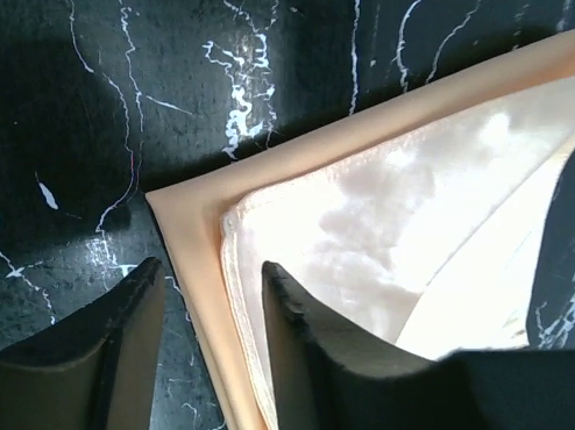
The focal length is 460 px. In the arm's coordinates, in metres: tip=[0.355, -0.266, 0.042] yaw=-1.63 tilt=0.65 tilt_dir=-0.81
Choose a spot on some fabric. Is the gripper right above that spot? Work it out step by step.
Fabric: pixel (190, 208)
Going straight down, the gripper lands at: (194, 250)
Offset right in the image ≈ -0.001 m
Offset up in the image ≈ 0.016 m
Image right, in the arm's axes = (cos(yaw), sin(yaw)) = (cos(-1.63), sin(-1.63)) = (-0.059, -0.998)
Image up, in the arm's axes = (-sin(yaw), cos(yaw)) = (0.998, -0.059)
Move = offset right × image right + offset up × image up = -0.001 × (-0.059, -0.998) + 0.016 × (0.998, -0.059) = (0.016, 0.000) m
Target = tip + move = (0.355, -0.266) + (0.016, 0.000) = (0.371, -0.266) m
Length of the move = √(0.016² + 0.000²) = 0.016 m
Lined up (within 0.02 m)? 0.016 < 0.02, so yes
